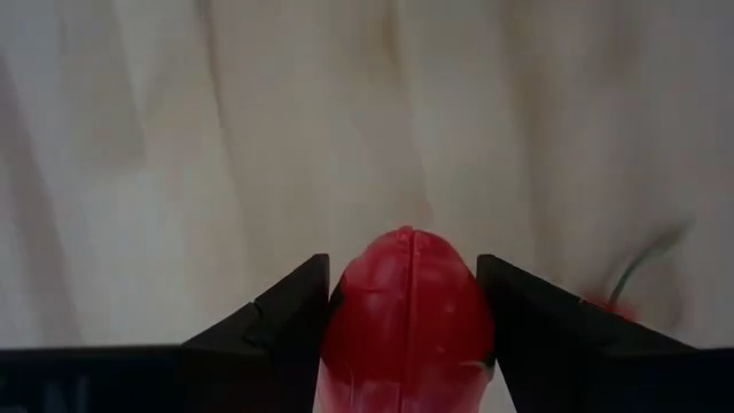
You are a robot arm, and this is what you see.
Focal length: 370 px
> What's the 3D distance pixel (x=670, y=108) to pixel (x=296, y=297)? In mm, please.
163 mm
> Say the depth of pixel (x=624, y=227). In mm, please.
150 mm
> What's the distance from my viewpoint to pixel (x=504, y=70)? In mm, please.
156 mm
> distance from camera to pixel (x=314, y=374)? In mm, please.
86 mm
> what is distance of pixel (x=670, y=108) to the camera
In mm, please.
146 mm
> From where this photo was taken, how far away is pixel (x=131, y=269)? In mm, please.
193 mm
> Work out how far pixel (x=314, y=374) is from pixel (x=624, y=227). In mm, please.
137 mm
> Along the viewing direction, how far away is pixel (x=521, y=102)? In mm, please.
156 mm
